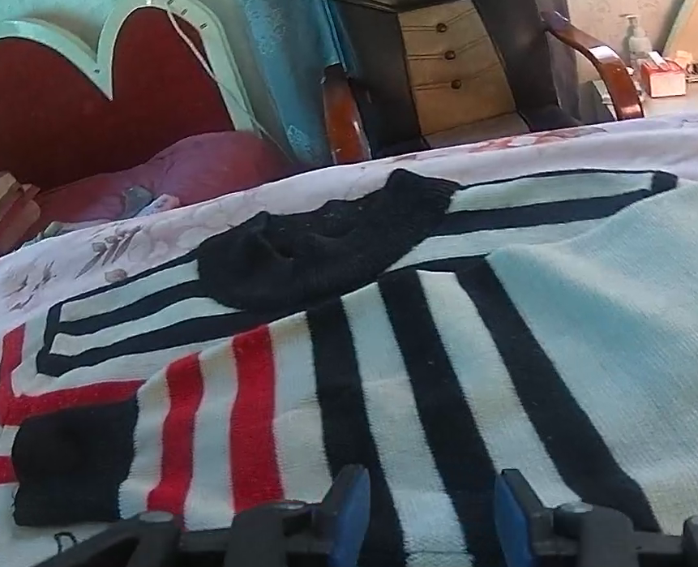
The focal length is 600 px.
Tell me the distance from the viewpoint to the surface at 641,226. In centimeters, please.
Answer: Close to 24.8 centimeters.
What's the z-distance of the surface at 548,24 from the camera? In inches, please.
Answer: 46.6 inches.
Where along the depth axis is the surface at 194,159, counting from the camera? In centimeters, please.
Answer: Approximately 151.7 centimeters.
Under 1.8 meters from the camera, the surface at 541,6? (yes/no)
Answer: yes
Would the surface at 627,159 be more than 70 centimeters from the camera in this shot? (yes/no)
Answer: no
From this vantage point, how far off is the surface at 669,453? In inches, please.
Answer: About 6.5 inches from the camera.
